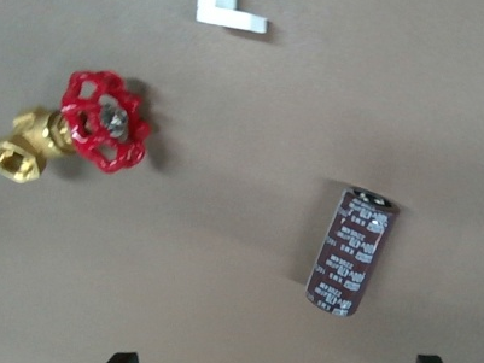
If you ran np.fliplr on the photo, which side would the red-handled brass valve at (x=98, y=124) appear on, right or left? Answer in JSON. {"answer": "right"}
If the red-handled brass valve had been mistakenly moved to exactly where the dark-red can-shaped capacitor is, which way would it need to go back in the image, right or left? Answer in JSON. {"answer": "left"}
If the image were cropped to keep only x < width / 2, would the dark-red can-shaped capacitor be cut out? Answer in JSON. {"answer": "yes"}
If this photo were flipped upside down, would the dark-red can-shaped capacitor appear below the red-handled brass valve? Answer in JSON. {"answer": "no"}
